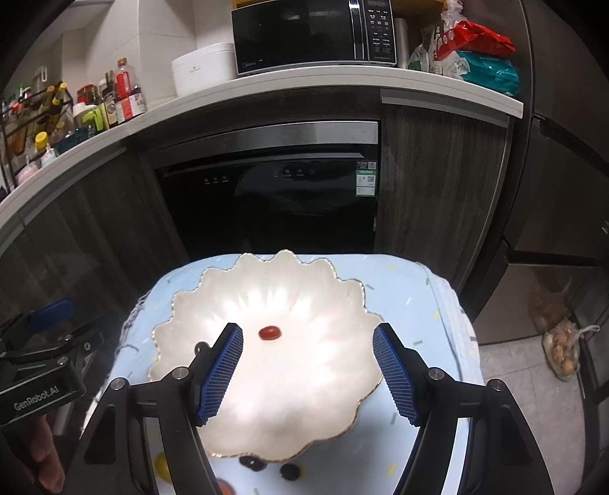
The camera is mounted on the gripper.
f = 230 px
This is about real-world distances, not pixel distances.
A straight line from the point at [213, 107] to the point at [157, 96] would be 40.1cm long.
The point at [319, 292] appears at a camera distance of 32.0cm.
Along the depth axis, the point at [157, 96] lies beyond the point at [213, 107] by 12.2cm.
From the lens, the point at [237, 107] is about 39.3cm away.
